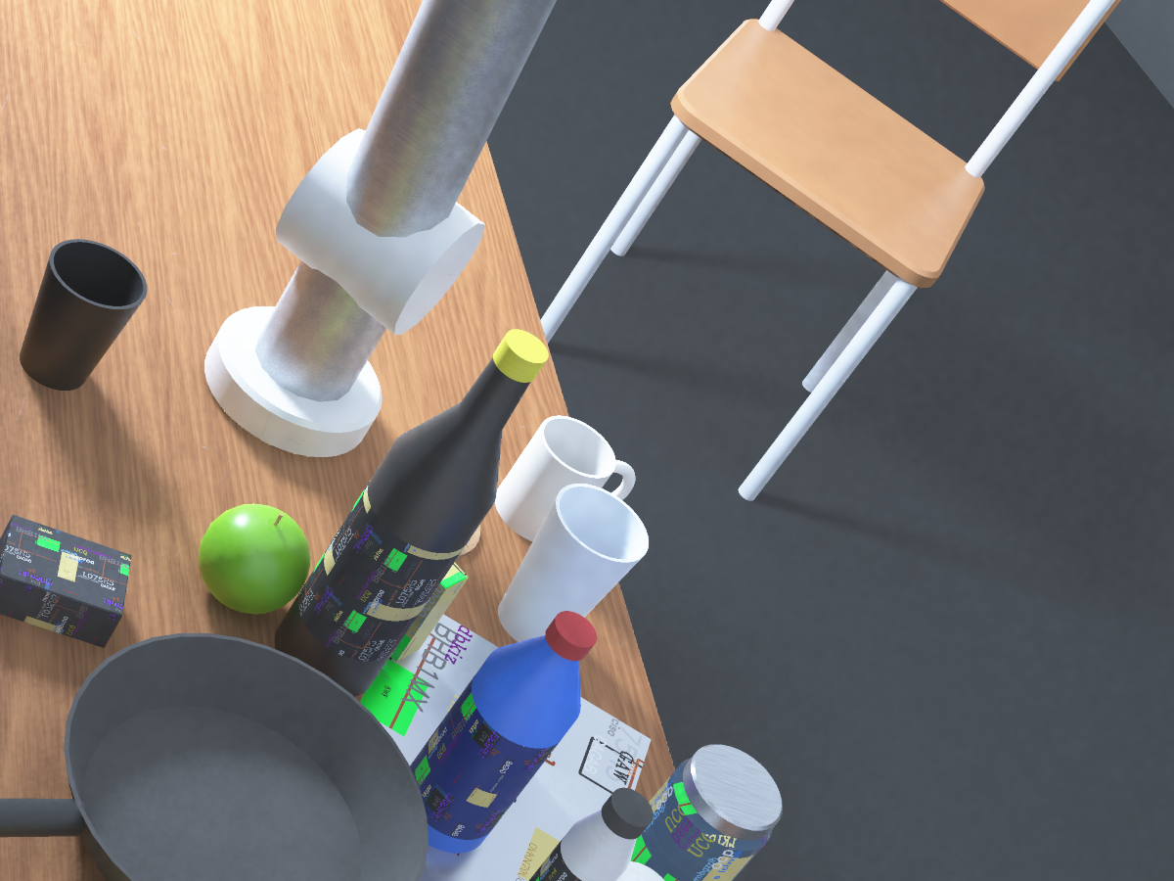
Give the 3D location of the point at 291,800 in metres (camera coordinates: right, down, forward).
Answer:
(-0.190, 0.230, 1.447)

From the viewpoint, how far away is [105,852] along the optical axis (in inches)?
50.81

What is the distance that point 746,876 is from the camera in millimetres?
2717

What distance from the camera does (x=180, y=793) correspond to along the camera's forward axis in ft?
4.609

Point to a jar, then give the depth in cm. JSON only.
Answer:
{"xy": [709, 817], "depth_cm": 149.3}

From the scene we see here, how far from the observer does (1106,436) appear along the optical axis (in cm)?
404.5

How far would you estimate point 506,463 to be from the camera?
183.3 cm

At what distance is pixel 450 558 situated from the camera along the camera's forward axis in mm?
1474

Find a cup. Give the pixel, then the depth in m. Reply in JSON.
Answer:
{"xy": [79, 311], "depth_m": 1.569}

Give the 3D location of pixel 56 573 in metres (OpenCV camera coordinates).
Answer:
(-0.340, 0.085, 1.445)

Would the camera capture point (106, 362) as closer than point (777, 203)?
Yes

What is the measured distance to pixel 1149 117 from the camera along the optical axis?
5.367 meters

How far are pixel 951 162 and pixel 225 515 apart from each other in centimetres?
205.9

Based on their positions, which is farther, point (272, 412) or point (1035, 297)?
point (1035, 297)

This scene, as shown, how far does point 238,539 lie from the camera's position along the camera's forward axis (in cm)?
151.2

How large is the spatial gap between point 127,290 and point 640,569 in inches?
59.66

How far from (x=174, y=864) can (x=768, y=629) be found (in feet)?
5.939

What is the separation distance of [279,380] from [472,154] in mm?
256

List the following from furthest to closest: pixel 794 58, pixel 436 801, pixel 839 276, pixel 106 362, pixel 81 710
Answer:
pixel 839 276, pixel 794 58, pixel 106 362, pixel 436 801, pixel 81 710
